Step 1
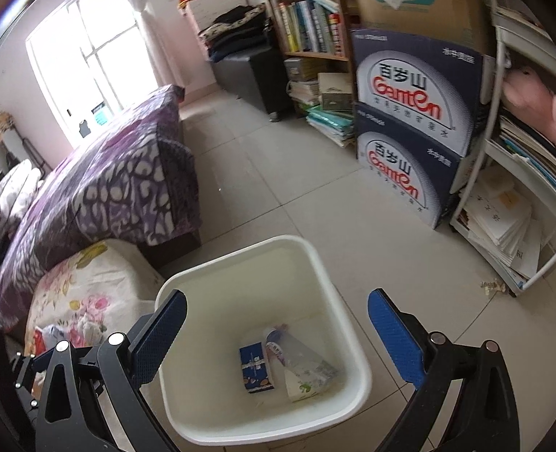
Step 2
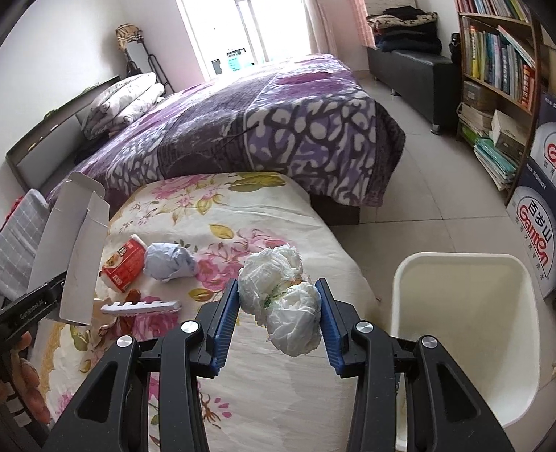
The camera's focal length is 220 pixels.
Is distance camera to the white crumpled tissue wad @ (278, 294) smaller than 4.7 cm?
no
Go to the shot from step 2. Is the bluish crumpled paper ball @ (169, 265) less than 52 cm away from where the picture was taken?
yes
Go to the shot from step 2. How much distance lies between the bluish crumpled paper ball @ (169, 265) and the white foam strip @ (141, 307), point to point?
7.2 cm
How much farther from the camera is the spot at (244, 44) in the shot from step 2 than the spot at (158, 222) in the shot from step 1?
144.5 cm
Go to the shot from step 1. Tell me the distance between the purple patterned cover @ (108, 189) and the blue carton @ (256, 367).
51.1 cm
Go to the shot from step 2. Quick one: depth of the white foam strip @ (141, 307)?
24.3 cm
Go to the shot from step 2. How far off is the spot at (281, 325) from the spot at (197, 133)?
50.8 cm
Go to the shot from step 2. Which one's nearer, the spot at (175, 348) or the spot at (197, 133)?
the spot at (175, 348)
